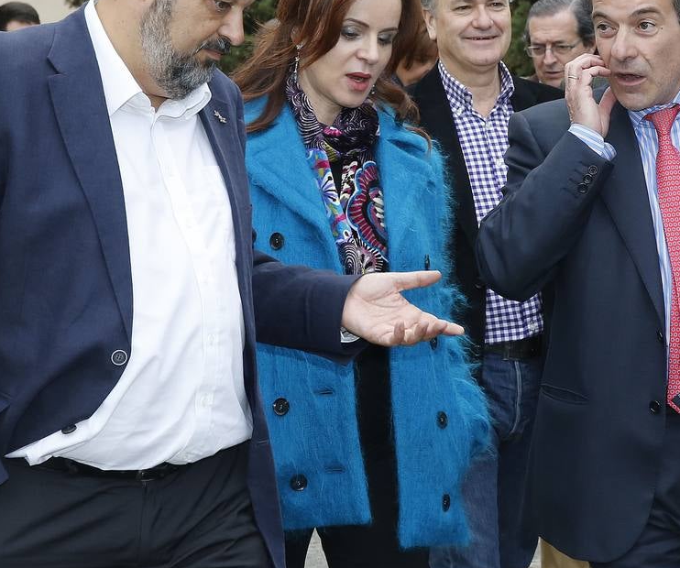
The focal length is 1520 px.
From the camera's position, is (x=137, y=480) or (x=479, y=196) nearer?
(x=137, y=480)

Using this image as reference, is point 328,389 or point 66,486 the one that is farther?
point 328,389

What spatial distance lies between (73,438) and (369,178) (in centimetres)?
142

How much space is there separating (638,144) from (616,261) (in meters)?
0.32

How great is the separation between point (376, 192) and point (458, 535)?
929 mm

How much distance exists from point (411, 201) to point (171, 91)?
111 cm

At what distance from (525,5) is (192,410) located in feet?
33.3

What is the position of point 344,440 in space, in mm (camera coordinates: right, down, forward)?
(11, 393, 3828)

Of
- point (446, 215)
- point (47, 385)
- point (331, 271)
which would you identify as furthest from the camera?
point (446, 215)

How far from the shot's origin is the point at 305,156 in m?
3.94

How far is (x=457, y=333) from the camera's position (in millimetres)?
3145

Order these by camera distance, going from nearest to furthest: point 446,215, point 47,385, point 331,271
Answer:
point 47,385
point 331,271
point 446,215

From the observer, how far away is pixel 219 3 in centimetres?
303

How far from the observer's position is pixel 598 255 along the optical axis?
3.60m

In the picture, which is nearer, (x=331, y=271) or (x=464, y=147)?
(x=331, y=271)

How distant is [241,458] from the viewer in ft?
10.4

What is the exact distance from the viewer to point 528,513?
12.7 feet

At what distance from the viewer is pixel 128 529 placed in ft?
9.57

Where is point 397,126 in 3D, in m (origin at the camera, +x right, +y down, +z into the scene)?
(0.16, -0.43, 4.17)

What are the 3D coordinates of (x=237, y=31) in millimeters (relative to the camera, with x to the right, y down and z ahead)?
(-207, -512, 3075)

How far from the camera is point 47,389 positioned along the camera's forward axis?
285 cm

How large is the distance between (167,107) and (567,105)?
117 centimetres

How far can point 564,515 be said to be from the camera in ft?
12.1
